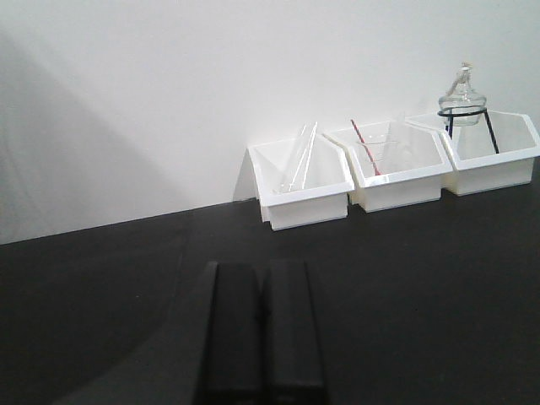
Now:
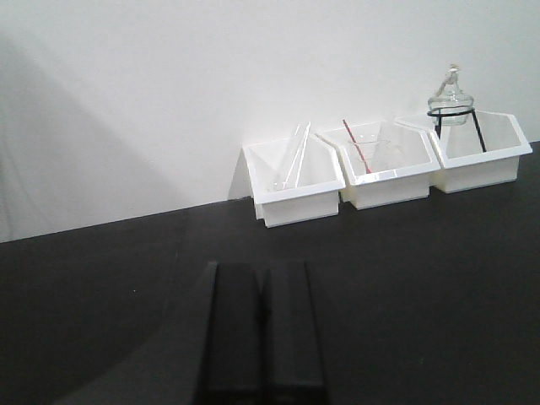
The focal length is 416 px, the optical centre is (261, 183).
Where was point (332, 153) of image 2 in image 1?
[341, 153]
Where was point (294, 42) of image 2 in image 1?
[301, 40]
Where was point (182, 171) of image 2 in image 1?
[186, 172]
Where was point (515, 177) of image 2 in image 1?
[529, 180]
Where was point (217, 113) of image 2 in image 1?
[222, 113]
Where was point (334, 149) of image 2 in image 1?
[342, 150]
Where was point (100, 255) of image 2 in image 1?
[103, 257]
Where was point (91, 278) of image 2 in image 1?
[93, 281]
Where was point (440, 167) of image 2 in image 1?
[453, 169]
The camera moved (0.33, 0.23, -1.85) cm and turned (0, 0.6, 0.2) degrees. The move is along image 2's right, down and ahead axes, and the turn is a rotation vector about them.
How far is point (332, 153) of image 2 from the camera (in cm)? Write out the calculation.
Match in image 1: (341, 153)
Lens distortion: small
Without the rotation = (341, 153) rotated by (0, -0.6, -0.2) degrees = (336, 153)
Disparity in x = 336 - 332 = 4 px, too small to triangulate
Depth ~ 71.2 cm
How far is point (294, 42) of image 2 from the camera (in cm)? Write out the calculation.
Match in image 1: (301, 40)
Lens distortion: small
Without the rotation = (301, 40) rotated by (0, -0.6, -0.2) degrees = (296, 40)
Disparity in x = 296 - 294 = 2 px, too small to triangulate
Depth ~ 84.0 cm
